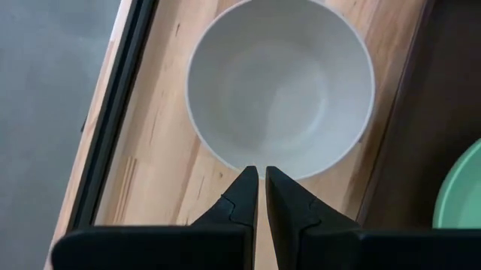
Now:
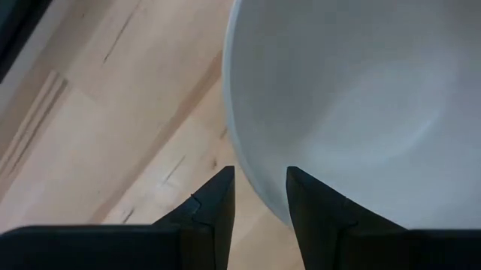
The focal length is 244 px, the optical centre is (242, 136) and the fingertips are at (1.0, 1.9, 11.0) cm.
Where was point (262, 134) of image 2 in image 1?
[233, 146]
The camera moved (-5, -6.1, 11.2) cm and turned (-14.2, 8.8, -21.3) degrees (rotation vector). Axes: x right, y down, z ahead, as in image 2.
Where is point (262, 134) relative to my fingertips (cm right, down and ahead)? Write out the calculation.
Same point in image 1: (233, 146)
Lens distortion: small
Without the rotation = (233, 146) rotated by (14.2, -8.8, 21.3) degrees = (203, 74)
Shift in y = 74 - 134 = -60 px
Pixels from centre = 74 - 136 = -62 px
Depth = (focal length * move down - pixels from centre * move ahead) / shift = (244 * (-6.1) - (-62) * 11.2) / (-60) = (-1488.4 - (-694.4)) / (-60) = -794 / (-60) = 13.2 cm
Right of the camera = (x - centre x) * depth / focal length = (262 - 242) * 13.2 / 244 = 1.1 cm
Down from the camera = (y - centre y) * depth / focal length = (134 - 136) * 13.2 / 244 = -0.1 cm
Offset = (right, down, depth) - fingertips = (1.1, -0.1, 13.2) - (1.0, 1.9, 11.0) = (0.1, -2.0, 2.2) cm
Between the fingers? no
